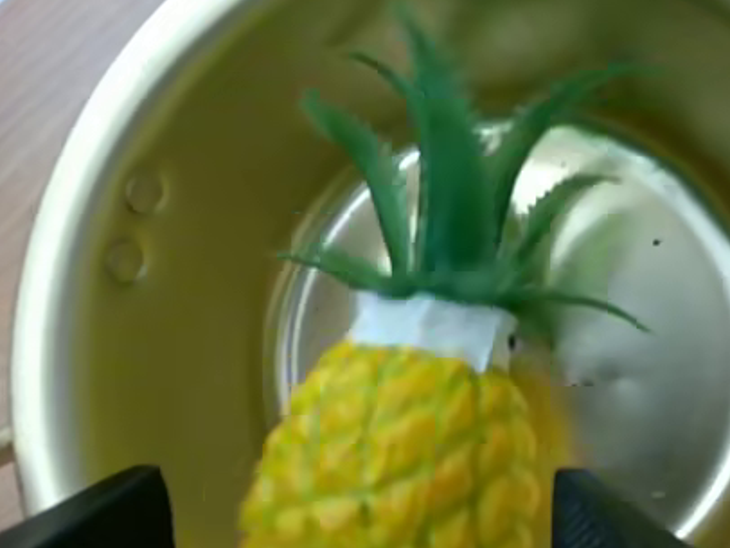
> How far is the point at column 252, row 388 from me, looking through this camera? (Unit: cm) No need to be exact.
Approximately 19 cm
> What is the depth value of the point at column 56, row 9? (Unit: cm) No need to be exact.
Approximately 28 cm
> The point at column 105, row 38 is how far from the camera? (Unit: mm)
Approximately 266 mm
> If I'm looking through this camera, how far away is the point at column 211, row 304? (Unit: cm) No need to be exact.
Approximately 18 cm
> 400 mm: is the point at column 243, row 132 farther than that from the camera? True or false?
False
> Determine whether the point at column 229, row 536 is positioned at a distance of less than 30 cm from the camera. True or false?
True
